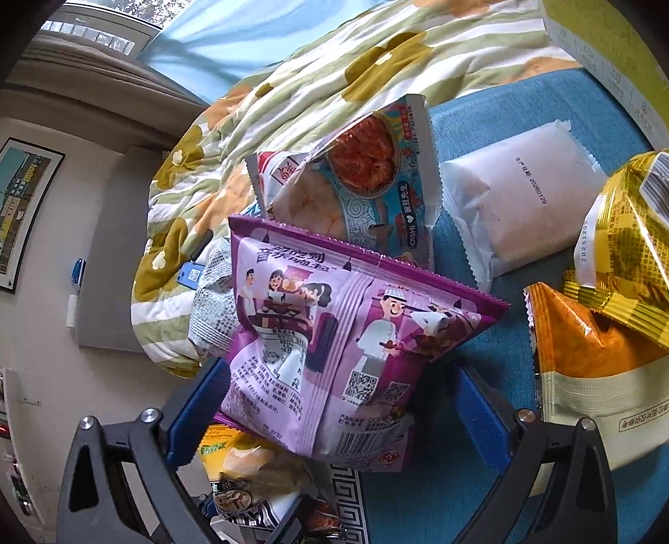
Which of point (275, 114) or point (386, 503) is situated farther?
point (275, 114)

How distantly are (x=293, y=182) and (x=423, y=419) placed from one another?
0.476 feet

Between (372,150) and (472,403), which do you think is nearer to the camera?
(472,403)

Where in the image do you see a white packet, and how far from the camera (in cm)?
[521, 201], 9.0 cm

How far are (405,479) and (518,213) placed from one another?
0.160 m

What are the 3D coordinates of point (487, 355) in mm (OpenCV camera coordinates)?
(79, 42, 113)

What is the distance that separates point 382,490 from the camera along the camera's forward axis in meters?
0.124

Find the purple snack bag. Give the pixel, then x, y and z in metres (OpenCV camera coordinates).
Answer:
(335, 345), at (0.000, 0.025, 0.087)

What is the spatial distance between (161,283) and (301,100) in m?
0.703

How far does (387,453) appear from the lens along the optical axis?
10.1 cm

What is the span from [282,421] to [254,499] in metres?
0.104

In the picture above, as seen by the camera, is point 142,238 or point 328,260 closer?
point 328,260

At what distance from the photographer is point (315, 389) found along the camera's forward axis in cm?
8.8

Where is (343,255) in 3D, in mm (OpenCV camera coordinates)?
(3, -6, 103)

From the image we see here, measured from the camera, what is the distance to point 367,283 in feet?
0.308

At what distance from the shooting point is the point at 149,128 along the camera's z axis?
3.068ft

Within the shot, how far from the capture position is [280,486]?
129 mm

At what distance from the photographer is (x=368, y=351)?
3.28 inches

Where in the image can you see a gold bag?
(627, 247)

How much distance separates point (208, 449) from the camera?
14.0cm
